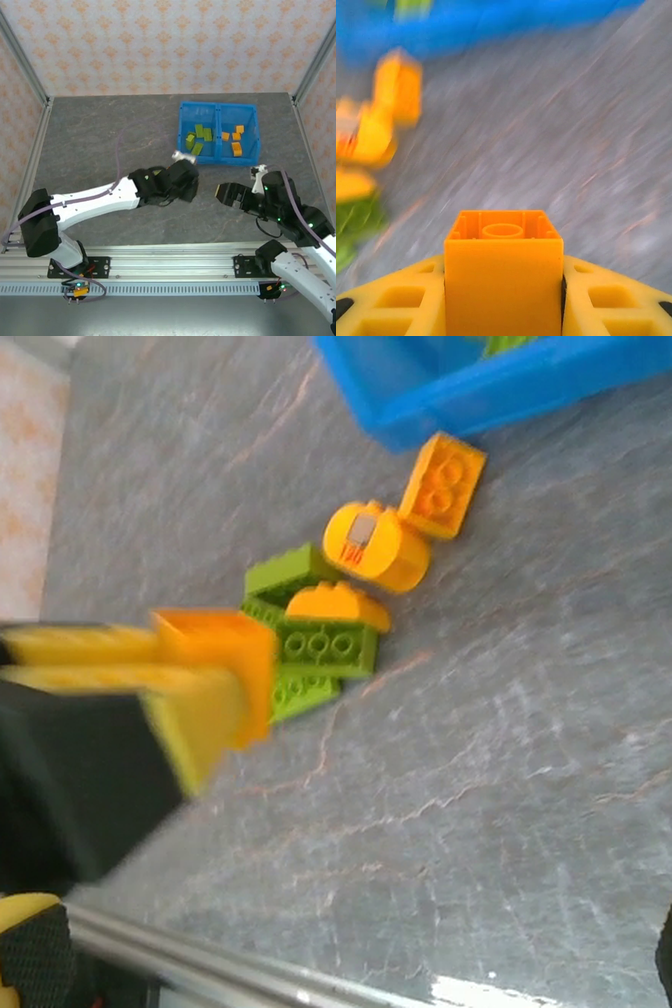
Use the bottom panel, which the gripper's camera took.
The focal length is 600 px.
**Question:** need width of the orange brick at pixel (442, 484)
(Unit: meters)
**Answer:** 0.037

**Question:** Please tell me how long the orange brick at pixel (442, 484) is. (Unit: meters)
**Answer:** 0.053

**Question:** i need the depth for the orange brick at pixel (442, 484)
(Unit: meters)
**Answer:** 0.335

